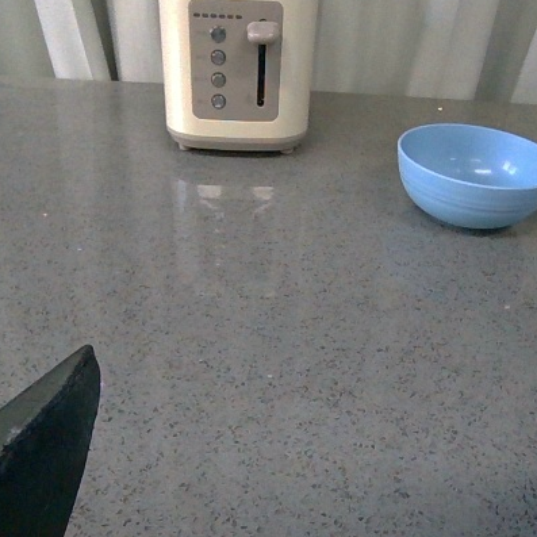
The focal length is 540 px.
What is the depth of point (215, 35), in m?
0.489
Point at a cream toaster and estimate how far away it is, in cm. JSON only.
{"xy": [237, 4], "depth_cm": 47.5}
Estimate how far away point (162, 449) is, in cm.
26.2
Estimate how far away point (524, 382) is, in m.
0.311
